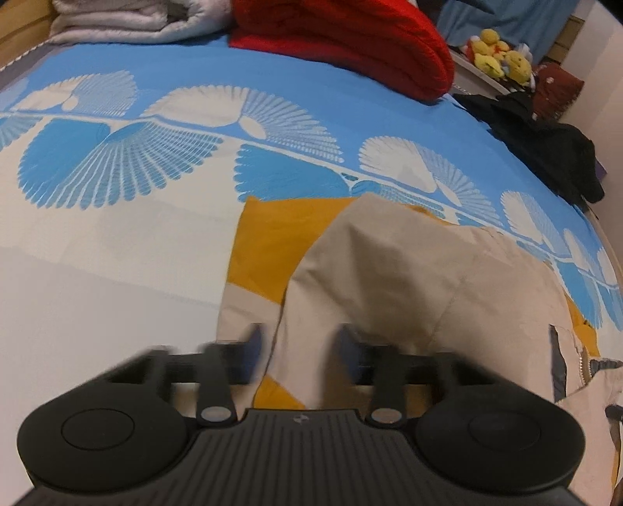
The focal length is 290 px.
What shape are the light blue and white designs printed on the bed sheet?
They are shaped like open fans.
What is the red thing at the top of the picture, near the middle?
A folded red blanket
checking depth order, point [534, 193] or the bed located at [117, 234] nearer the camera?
the bed located at [117, 234]
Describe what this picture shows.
A black gripper is over a bed with a blue and white patterned sheet, where a beige and mustard-yellow garment lies in front of folded bedding, with dark clothing and some yellow plush toys farther back.
